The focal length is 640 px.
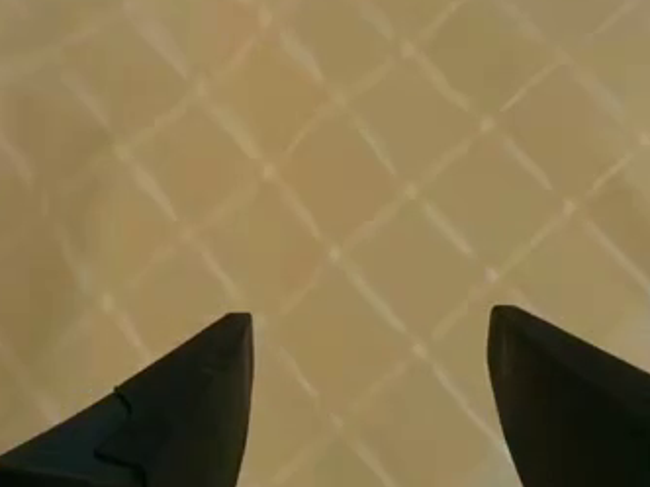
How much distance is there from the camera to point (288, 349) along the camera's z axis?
18.4cm

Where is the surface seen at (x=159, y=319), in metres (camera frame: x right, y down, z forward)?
(-0.049, 0.023, 0.188)

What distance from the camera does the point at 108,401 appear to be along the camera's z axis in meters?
0.071

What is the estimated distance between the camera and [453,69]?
7.87 inches

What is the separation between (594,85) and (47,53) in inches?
6.89

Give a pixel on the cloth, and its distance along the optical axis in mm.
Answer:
(369,110), 198 mm

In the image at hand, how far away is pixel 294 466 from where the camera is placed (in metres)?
0.177

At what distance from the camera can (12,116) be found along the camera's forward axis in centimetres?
19.7

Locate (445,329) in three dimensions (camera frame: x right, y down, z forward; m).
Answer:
(0.034, 0.025, 0.183)

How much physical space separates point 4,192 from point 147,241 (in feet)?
0.153

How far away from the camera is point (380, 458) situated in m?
0.177

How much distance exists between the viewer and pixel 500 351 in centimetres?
10.3

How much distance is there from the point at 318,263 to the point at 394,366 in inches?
1.47

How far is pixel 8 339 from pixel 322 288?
0.307 feet

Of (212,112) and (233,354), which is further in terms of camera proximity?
(212,112)

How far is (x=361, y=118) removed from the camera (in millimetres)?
198

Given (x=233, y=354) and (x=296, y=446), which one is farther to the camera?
(x=296, y=446)
